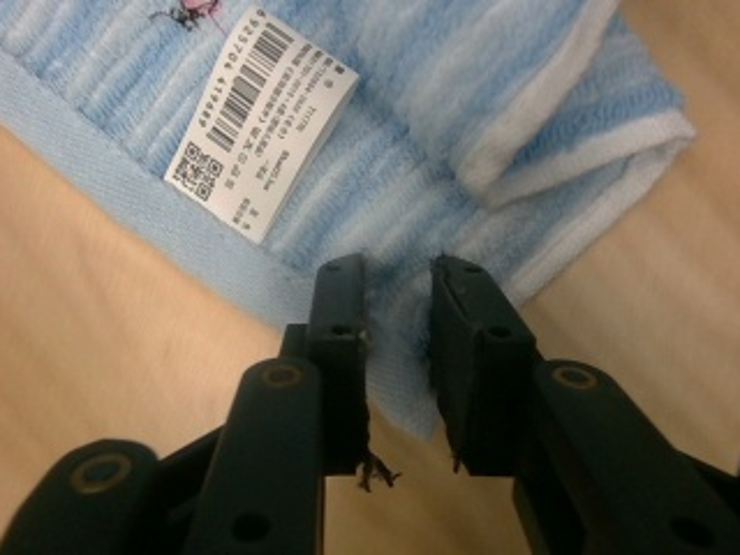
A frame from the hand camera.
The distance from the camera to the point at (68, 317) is 0.114 m.
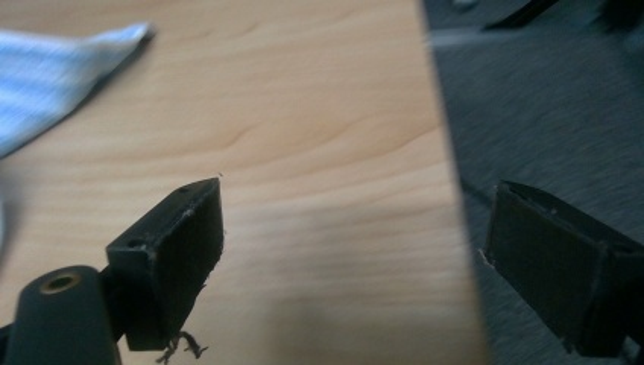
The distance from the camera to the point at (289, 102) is 0.173 m.
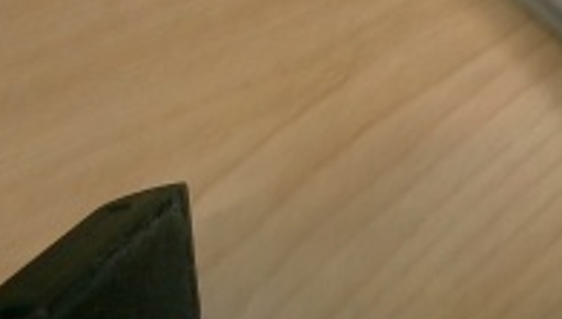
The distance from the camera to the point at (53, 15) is 0.176 m.
